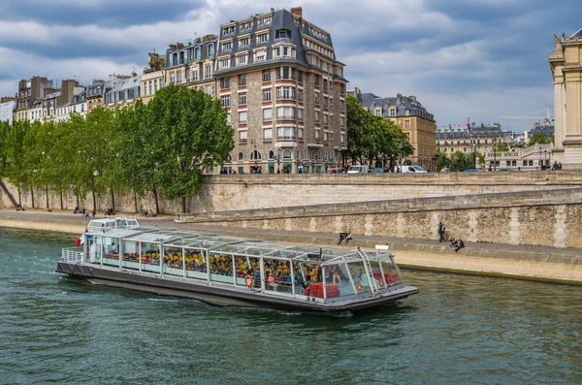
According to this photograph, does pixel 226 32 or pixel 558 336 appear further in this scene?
pixel 226 32

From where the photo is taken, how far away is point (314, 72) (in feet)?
200

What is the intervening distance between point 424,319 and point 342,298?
286 centimetres

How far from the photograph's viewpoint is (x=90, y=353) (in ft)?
58.0

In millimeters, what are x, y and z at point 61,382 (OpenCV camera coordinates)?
(-5811, 4815, 15430)

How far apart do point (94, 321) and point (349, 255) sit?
9.30m

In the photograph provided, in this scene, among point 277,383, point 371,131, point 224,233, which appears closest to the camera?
point 277,383

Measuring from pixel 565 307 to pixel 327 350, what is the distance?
993 centimetres

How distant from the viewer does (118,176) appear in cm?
5381

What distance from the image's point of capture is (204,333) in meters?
19.7

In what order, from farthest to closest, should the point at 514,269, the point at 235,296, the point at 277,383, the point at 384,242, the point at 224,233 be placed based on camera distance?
the point at 224,233, the point at 384,242, the point at 514,269, the point at 235,296, the point at 277,383

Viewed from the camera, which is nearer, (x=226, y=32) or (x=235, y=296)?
(x=235, y=296)

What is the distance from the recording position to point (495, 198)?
3234cm

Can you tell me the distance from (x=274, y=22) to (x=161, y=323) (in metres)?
43.8

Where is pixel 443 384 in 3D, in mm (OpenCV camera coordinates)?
(3785, 4759, 15094)

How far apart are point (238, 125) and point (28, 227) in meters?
21.8

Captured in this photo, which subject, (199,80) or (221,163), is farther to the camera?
(199,80)

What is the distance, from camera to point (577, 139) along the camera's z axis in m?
43.2

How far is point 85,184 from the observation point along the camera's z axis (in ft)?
198

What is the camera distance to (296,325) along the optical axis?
20.6 meters

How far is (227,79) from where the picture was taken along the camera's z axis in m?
62.3

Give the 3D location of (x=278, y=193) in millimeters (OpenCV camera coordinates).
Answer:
(-931, 74, 46750)

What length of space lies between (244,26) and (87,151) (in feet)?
66.2
